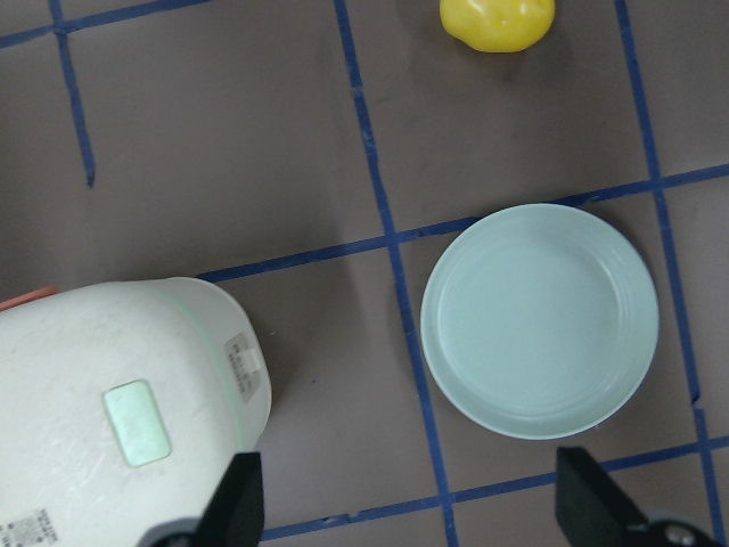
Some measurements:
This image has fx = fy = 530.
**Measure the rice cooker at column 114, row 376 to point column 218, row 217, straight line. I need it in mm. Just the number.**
208

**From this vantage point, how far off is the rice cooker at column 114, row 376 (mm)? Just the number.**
284

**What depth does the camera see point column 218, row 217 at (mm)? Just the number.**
464

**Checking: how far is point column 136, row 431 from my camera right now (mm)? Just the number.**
284

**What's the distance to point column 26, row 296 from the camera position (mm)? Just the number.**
311

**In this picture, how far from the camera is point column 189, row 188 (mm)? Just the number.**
463

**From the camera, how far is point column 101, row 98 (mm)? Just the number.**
460

